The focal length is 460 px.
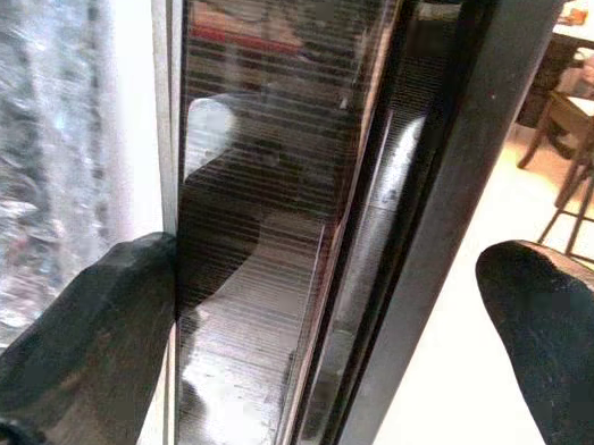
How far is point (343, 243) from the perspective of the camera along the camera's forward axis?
0.087m

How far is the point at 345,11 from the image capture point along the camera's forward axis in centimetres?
6.7

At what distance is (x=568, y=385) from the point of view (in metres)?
0.071

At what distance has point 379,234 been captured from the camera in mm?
87

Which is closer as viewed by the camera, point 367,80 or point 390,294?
point 367,80

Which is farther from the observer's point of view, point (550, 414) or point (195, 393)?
point (195, 393)

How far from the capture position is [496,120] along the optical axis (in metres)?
0.077

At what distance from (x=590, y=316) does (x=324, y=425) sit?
75 millimetres

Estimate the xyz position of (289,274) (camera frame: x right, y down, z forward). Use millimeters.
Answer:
(-2, 10, 91)

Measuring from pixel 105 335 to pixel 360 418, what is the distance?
78 mm

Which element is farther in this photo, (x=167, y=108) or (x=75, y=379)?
(x=167, y=108)

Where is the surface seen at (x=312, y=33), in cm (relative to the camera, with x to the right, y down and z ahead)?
(0.2, -2.9, 6.8)

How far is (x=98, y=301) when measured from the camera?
0.066 metres

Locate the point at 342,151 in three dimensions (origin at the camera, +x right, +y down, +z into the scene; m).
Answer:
(0.008, -0.012, 0.076)

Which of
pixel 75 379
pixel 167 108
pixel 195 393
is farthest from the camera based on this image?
pixel 195 393

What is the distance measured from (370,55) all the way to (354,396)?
0.081 metres

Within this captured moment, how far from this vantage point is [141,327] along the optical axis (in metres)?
0.075

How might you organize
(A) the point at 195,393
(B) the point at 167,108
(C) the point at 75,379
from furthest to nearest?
(A) the point at 195,393
(B) the point at 167,108
(C) the point at 75,379

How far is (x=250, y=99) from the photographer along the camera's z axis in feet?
0.243

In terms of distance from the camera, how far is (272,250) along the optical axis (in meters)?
0.088

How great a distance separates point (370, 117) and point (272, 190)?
0.021 meters
